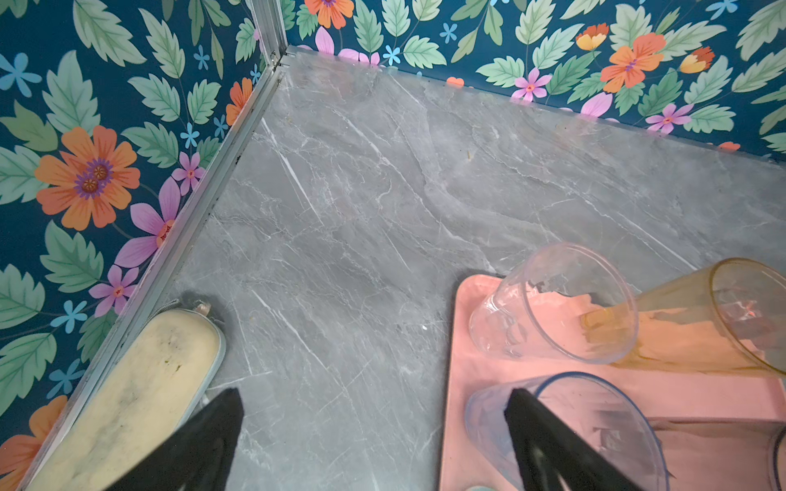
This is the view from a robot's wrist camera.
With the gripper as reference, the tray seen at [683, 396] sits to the right.
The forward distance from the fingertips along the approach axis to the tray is 14.3 cm.
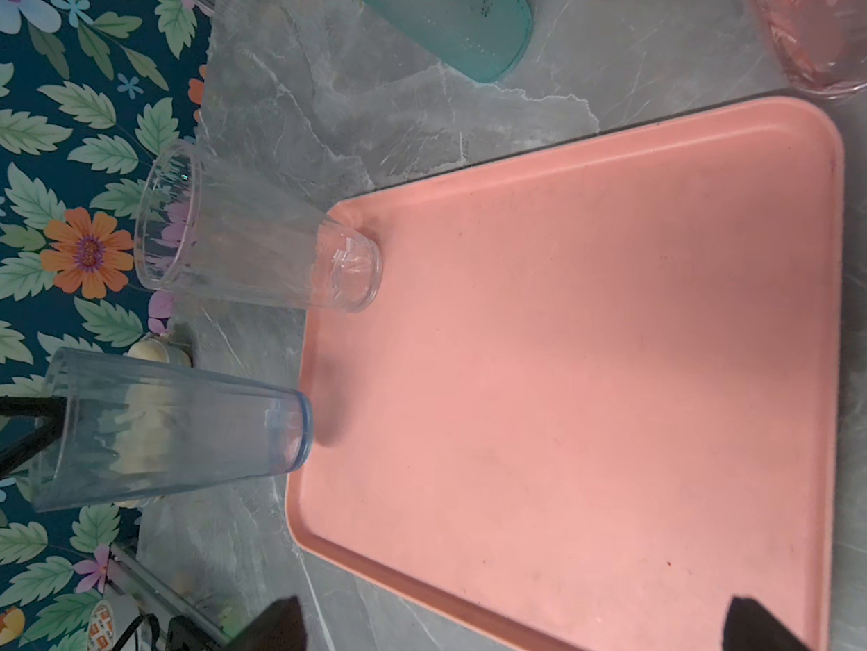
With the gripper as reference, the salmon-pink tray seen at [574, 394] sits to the right.
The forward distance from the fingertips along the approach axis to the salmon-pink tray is 16.9 cm.
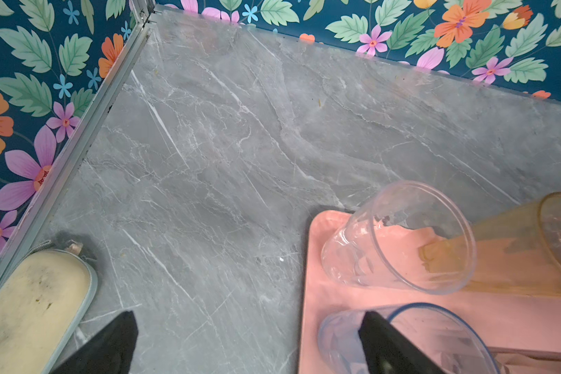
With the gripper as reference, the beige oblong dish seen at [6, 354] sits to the left.
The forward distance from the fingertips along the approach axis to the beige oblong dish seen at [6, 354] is 5.9 cm.
